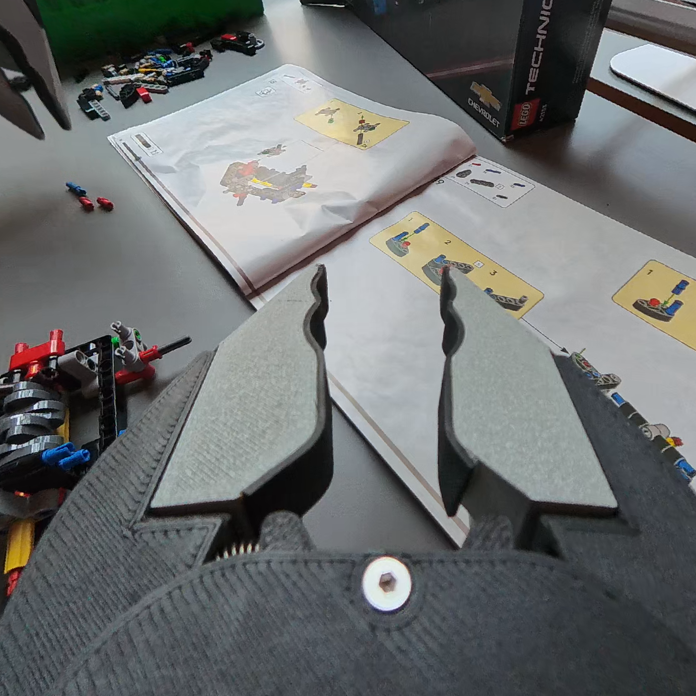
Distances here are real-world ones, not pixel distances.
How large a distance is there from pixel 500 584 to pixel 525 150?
0.996 ft

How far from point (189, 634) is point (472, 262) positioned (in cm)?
20.7

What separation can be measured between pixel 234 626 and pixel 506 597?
0.032 metres

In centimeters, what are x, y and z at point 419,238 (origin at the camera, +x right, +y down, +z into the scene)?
(4.5, -6.9, 23.5)

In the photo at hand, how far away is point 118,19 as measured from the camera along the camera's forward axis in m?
0.464

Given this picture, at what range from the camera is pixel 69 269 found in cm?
27.9

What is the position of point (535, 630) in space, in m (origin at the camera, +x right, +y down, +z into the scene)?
(0.022, 0.032, 0.048)

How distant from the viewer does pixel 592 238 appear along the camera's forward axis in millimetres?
214

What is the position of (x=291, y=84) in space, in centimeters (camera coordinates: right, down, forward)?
(-5.4, -26.5, 38.1)

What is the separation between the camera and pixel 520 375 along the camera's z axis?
0.279 ft

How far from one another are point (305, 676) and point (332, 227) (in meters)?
0.222

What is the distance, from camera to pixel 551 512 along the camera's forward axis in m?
0.063

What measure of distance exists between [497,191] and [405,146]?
73 millimetres

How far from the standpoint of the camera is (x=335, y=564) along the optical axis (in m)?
0.055

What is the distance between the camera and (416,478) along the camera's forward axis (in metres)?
0.166

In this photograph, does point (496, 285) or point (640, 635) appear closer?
point (640, 635)

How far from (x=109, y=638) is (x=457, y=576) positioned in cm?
4.0

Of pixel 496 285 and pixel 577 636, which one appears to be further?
pixel 496 285

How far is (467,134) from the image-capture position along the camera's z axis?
0.294 m

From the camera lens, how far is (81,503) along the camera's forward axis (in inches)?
2.74
